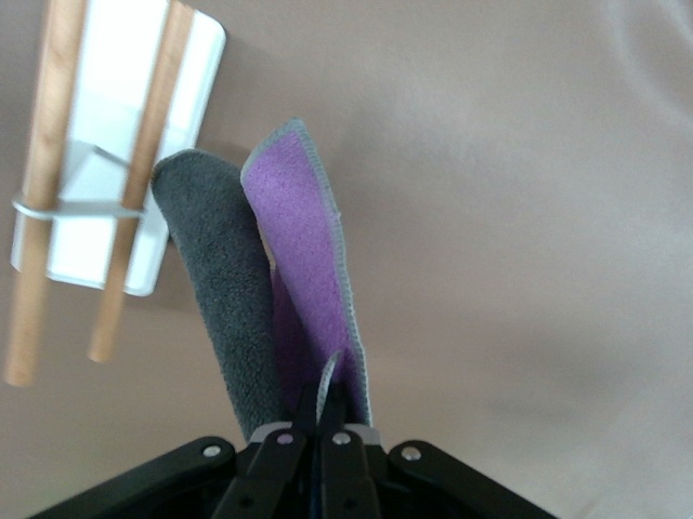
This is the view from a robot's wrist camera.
From the lens, the inner wooden rod at pixel 142,185 is about 0.247 meters away.
The z-distance from the camera to the surface at 655,216 is 0.545 meters.
Of the surface at 255,325 and the surface at 239,164, the one in front from the camera's view is the surface at 255,325.
